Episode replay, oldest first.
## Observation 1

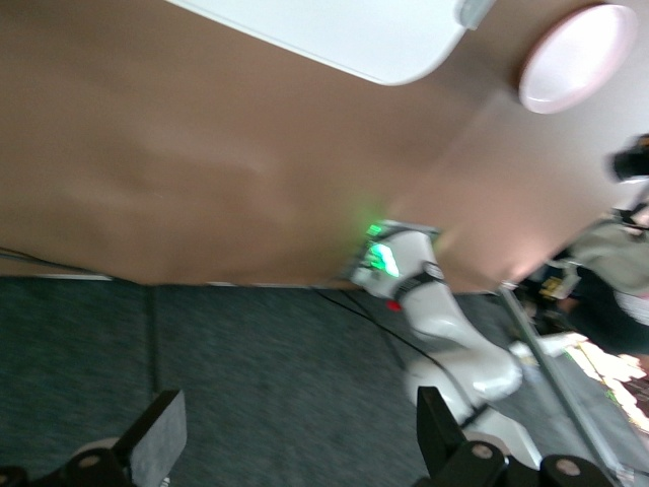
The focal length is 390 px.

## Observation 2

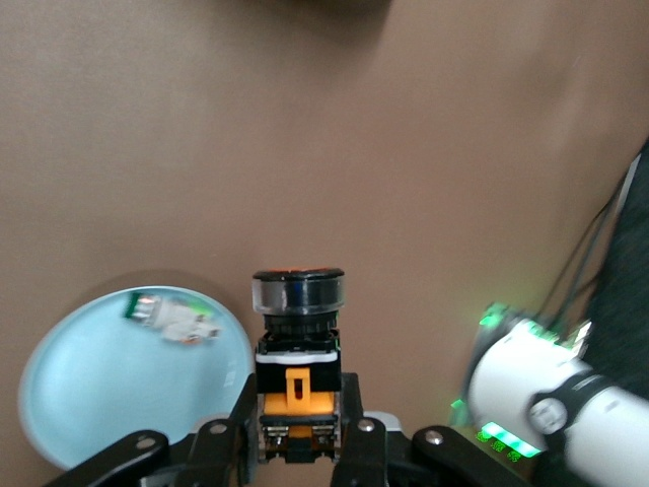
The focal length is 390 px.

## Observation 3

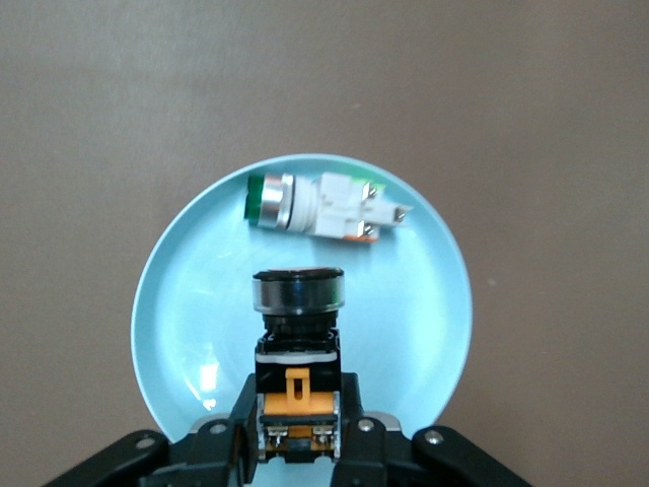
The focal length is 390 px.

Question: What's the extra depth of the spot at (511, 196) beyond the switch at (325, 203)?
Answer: The spot at (511, 196) is farther by 6.5cm.

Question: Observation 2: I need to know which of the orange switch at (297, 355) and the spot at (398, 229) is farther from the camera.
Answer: The spot at (398, 229) is deeper.

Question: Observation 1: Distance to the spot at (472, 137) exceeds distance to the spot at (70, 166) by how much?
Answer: My estimate is 19.9cm.

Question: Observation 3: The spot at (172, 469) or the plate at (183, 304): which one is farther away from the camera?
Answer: The plate at (183, 304) is more distant.

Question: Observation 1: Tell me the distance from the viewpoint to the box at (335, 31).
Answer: It's roughly 36.3cm from the lens.

